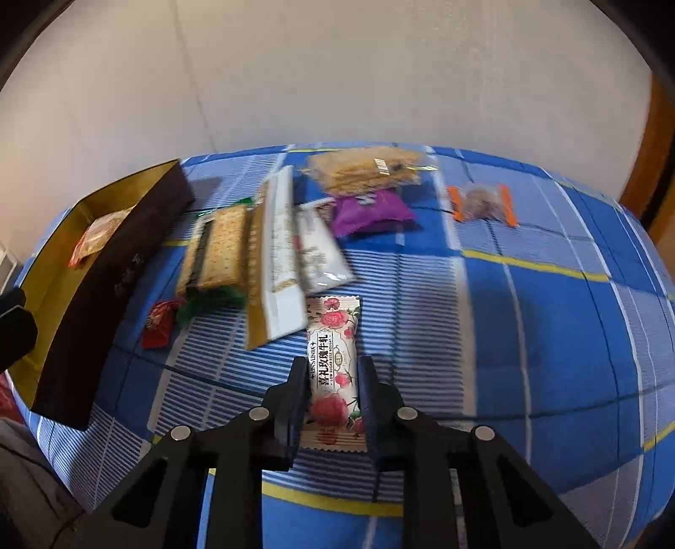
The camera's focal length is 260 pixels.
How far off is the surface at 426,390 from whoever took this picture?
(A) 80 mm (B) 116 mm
B
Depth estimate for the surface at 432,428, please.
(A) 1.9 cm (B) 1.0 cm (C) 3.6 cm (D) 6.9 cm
D
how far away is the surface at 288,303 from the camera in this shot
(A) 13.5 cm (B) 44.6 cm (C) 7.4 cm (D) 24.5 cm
A
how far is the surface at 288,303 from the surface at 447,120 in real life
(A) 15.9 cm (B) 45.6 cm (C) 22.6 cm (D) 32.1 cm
D
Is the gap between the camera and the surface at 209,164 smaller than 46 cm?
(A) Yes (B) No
A
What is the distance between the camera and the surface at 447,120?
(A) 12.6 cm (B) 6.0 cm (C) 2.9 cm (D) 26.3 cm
D
